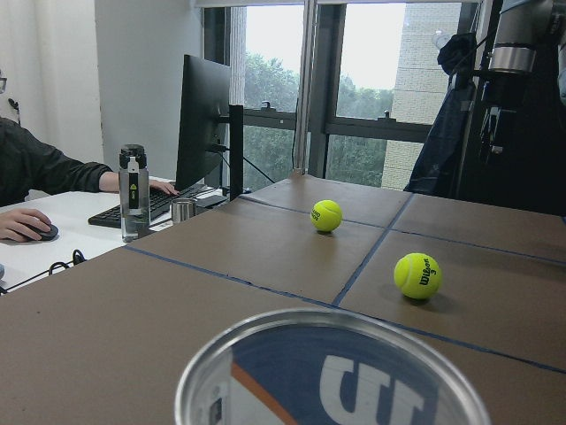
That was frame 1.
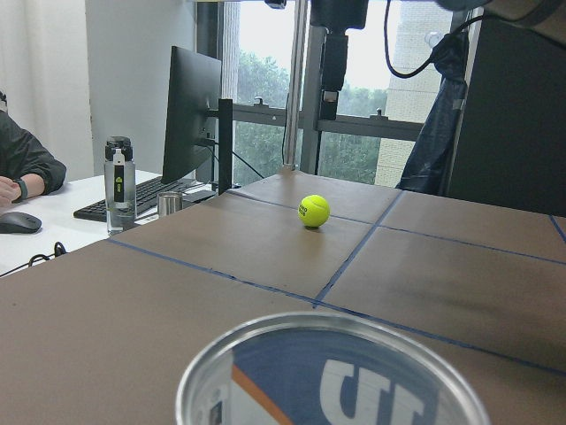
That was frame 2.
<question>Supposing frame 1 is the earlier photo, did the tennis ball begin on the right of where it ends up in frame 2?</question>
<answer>Yes.</answer>
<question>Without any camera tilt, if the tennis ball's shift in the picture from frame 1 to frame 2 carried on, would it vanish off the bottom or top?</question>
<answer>Top.</answer>
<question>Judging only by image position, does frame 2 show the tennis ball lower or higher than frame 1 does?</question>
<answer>Higher.</answer>
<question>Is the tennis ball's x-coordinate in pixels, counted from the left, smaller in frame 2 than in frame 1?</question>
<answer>Yes.</answer>
